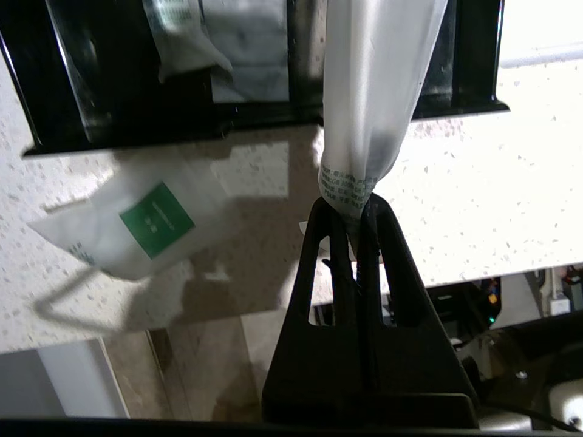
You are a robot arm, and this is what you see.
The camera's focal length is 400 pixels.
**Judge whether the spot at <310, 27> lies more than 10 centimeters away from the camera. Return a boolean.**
True

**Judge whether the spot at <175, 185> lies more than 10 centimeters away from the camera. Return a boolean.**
True

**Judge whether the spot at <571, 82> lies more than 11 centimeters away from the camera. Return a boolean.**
True

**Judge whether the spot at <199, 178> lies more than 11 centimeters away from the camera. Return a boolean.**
True

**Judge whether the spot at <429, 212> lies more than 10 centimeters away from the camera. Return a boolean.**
True

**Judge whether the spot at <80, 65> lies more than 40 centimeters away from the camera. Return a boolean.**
False

